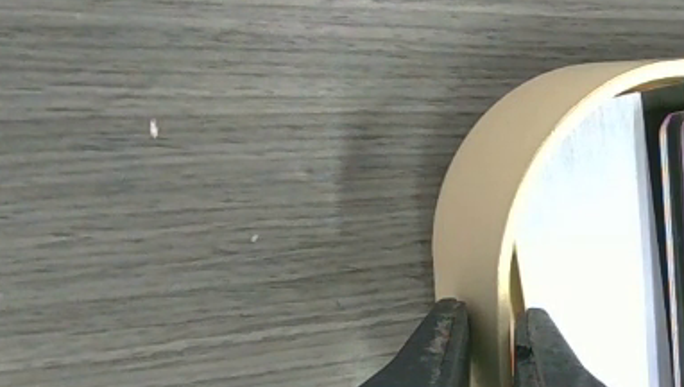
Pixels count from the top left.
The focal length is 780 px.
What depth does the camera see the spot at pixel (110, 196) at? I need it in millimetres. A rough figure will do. 154 mm or so.
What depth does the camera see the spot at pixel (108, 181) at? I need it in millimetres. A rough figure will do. 154 mm or so.
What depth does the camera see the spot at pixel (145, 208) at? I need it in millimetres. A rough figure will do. 156 mm or so.
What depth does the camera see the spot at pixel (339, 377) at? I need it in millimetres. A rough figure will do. 170 mm or so.
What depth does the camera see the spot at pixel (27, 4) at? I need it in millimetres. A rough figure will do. 147 mm or so.
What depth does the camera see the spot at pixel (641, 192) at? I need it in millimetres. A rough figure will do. 162 mm or so.
